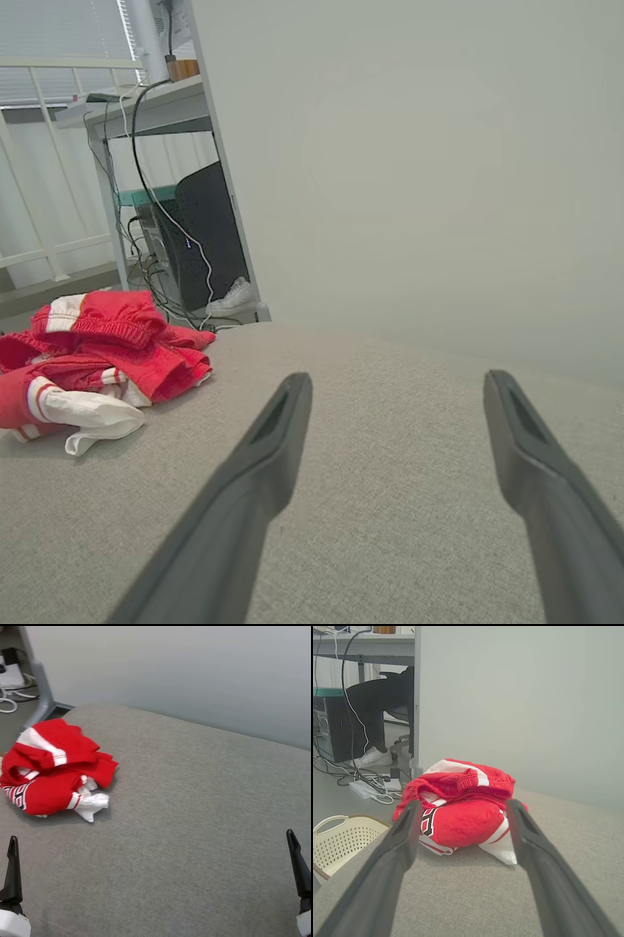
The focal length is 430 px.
<question>Which would the camera see as farther away: the spot at pixel [190, 68] or the spot at pixel [113, 60]?</question>
<answer>the spot at pixel [113, 60]</answer>
<question>Range to the garment at pixel [94, 369], in centimeters?</question>
<answer>42.2 centimeters</answer>
<question>Which is the more distant of the spot at pixel [518, 399] and the spot at pixel [53, 543]?</question>
<answer>the spot at pixel [53, 543]</answer>
<question>Distance from camera: which is greater, the spot at pixel [519, 481] or the spot at pixel [369, 414]?</question>
<answer>the spot at pixel [369, 414]</answer>
<question>Let me know the depth of the spot at pixel [31, 24]. (in centimeters)</question>
<answer>232.5 centimeters</answer>
